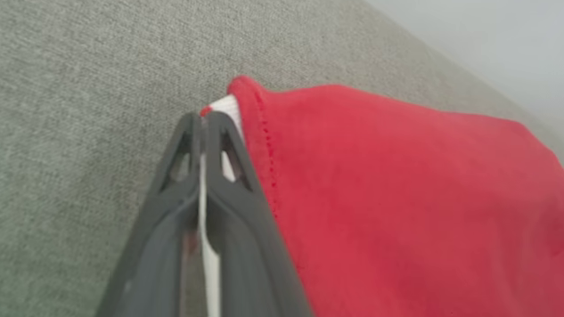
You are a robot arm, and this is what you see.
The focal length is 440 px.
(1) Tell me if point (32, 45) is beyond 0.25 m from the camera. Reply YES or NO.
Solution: NO
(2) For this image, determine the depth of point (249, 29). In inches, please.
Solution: 7 in
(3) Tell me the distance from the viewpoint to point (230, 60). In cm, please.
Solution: 17 cm
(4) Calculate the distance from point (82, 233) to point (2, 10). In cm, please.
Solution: 7 cm
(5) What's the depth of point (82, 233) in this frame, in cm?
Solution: 11 cm
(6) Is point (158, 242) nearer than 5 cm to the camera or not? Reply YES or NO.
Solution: NO
